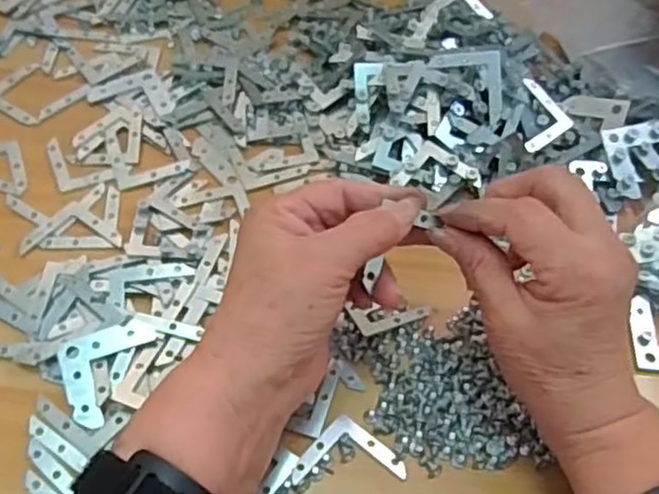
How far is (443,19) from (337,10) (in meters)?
0.079

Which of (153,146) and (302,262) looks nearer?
(302,262)

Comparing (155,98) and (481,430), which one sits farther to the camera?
(155,98)

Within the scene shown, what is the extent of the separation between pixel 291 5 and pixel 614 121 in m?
0.240

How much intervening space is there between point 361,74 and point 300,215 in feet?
0.545

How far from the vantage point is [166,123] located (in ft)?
1.481

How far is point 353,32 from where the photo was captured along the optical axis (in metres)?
0.480

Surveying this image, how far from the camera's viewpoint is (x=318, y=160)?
0.438 metres

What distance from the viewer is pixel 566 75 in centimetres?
47.7

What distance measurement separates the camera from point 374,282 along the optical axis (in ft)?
1.047

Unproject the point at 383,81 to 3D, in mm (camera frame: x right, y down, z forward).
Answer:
(33, -101, 441)

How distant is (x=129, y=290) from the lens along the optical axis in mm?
373

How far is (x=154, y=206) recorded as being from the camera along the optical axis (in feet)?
1.353

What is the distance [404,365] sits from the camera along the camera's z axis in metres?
0.357

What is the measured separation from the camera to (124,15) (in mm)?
515

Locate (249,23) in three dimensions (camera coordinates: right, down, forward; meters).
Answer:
(-0.056, -0.156, 0.513)

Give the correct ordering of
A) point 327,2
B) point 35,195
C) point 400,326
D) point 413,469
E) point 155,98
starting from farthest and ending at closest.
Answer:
point 327,2 → point 155,98 → point 35,195 → point 400,326 → point 413,469

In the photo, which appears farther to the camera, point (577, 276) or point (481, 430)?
point (481, 430)

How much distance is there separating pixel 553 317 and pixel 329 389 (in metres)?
0.120

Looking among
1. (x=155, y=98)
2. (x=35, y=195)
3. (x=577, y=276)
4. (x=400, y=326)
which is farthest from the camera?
(x=155, y=98)

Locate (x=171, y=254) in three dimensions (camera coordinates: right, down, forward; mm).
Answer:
(-85, 4, 391)

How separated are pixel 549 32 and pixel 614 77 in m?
0.066
